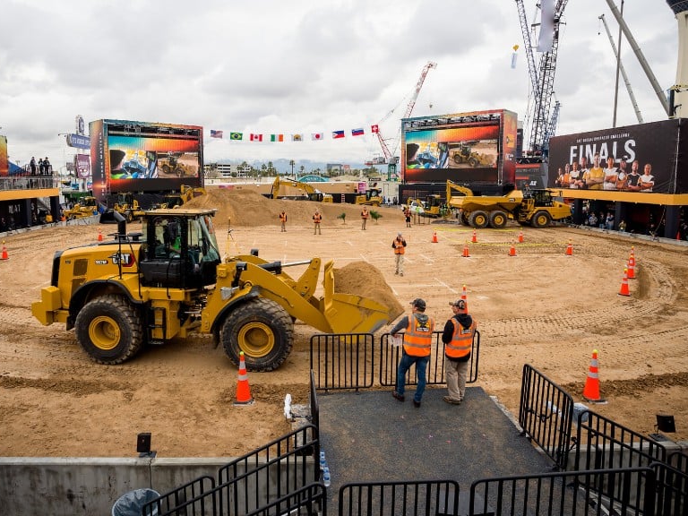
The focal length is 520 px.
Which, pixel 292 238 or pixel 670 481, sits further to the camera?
pixel 292 238

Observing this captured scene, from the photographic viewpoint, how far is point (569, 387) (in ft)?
29.2

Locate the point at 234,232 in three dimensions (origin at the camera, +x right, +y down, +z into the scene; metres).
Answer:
(-6.93, -1.60, 32.16)

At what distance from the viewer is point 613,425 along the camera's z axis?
217 inches

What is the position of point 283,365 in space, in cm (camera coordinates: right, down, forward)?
(-110, 194, 925)

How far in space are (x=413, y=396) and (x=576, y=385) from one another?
3294 mm

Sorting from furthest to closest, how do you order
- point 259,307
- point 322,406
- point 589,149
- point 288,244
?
point 589,149 > point 288,244 > point 259,307 > point 322,406

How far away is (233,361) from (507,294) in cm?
960

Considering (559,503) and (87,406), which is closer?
(559,503)

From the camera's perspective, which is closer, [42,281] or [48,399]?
[48,399]

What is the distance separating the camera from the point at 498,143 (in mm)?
54477

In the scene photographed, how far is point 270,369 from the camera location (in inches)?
346

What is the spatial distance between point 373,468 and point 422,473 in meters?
0.52

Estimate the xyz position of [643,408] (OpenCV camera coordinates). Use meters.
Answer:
(4.43, 2.25, 8.11)

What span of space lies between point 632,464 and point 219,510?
4.70 m

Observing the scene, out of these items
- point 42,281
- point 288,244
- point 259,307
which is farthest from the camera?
point 288,244

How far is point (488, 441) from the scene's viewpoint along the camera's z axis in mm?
6334

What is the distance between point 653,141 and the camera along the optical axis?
2858 centimetres

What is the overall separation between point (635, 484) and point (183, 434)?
216 inches

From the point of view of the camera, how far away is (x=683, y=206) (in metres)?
28.8

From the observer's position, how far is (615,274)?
18.8 metres

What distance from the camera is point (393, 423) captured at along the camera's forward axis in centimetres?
664

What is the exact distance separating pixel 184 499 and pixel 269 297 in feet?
12.9
